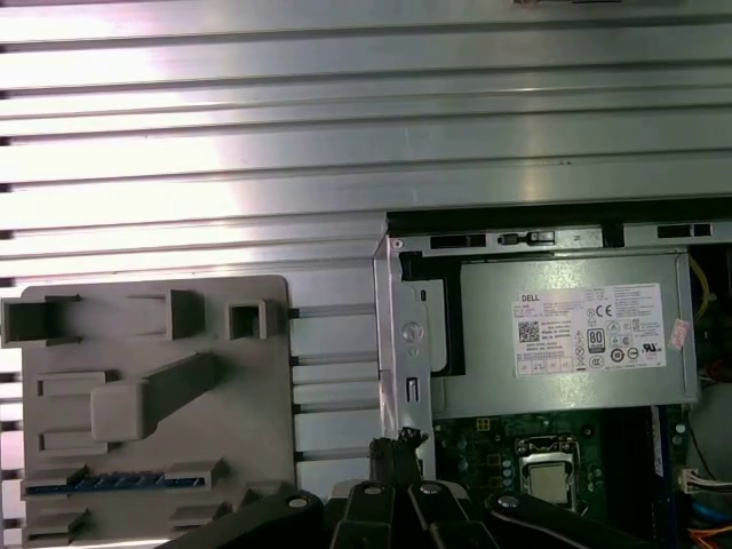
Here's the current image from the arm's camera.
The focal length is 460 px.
<question>Work out whether the open PC case at [400, 332] or the point at [133, 101] is the more distant one.</question>
<answer>Probably the point at [133, 101].</answer>
<question>Straight-line distance, the green motherboard at [492, 459] to the point at [384, 150]?</question>
<answer>That's roughly 26.8cm.</answer>
<question>Camera-to-silver power supply at [492, 390] range?</question>
<answer>Roughly 22.4cm.</answer>
<question>How far off is the open PC case at [400, 332] from the silver power supply at [492, 390]?</question>
<answer>Somewhere around 5.7cm.</answer>
